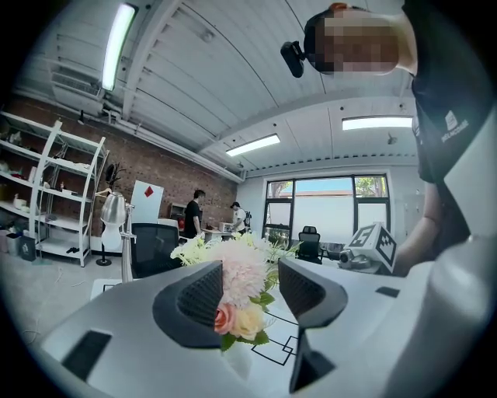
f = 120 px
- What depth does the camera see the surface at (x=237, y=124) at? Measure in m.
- I'd estimate 1.984 meters.
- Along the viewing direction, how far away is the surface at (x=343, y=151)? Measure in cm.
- Roughly 212.1 centimeters.
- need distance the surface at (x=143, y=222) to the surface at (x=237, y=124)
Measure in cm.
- 244.6 centimeters or so.
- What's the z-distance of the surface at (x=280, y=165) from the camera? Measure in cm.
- I'd say 335.6 centimeters.
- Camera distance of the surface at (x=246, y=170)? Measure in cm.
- Roughly 397.8 centimeters from the viewpoint.
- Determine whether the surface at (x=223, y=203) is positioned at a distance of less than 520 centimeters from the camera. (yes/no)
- Yes
